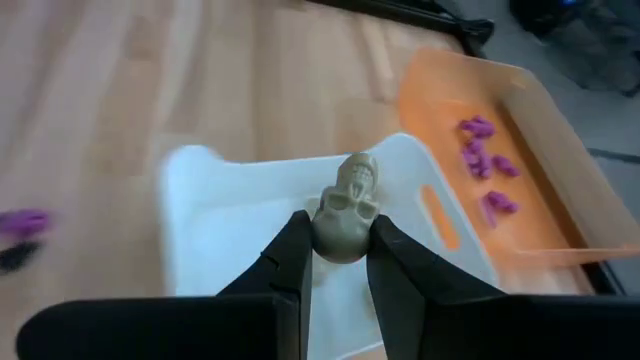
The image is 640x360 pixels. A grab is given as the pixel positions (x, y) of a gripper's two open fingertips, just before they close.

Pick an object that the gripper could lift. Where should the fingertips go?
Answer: [[481, 212], [513, 193]]

